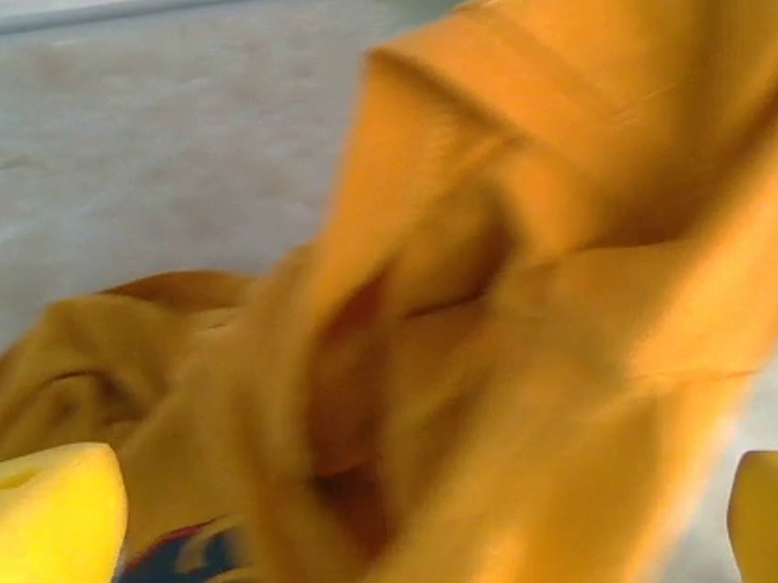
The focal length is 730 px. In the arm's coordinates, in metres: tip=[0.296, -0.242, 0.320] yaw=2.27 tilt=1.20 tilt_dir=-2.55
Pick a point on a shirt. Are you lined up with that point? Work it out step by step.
Shirt: pixel (580, 235)
Going straight down, the gripper lands: below the picture
Gap right in the picture ~ 0.040 m
Gap up in the picture ~ 0.068 m
Picture right, in the arm's axes = (cos(yaw), sin(yaw)) = (cos(2.27), sin(2.27)) = (-0.644, 0.765)
Picture up, in the arm's axes = (-sin(yaw), cos(yaw)) = (-0.765, -0.644)
Move = gap right * picture right + gap up * picture up = 0.040 * (-0.644, 0.765) + 0.068 * (-0.765, -0.644) = (-0.078, -0.013) m
Target = tip + move = (0.296, -0.242) + (-0.078, -0.013) = (0.218, -0.255) m
Distance to move = sqrt((-0.078)**2 + (-0.013)**2) = 0.079 m
Lined up (within 0.02 m)? 0.079 >= 0.02, so no
